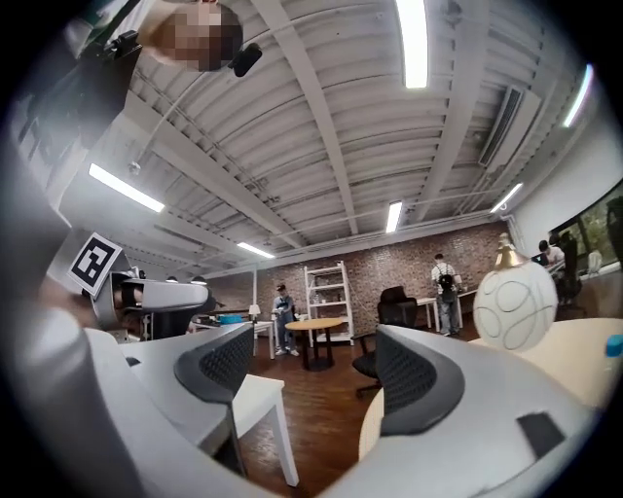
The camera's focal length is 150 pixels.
- How far back from the lens is the spot at 297,362 (cm)? Leave out the unit.
= 238
- Determine the distance from the spot at 297,362 to the spot at 421,256. I need it in cm. Leave out the unit.
= 406
- Estimate the distance that separates the spot at 385,307 and the spot at 444,317. I need it in cm. Leave out the unit.
= 223
- How much distance separates the camera from the spot at 444,317 (cm)? Leave out the unit.
= 236
- is the camera less than 75 cm away from the spot at 406,141
= no
- Depth to the spot at 262,364, please. I need it in cm. Leave out the unit.
= 231
- For this image, determine the depth of the spot at 385,307. I need it in cm. Leave out the unit.
= 156
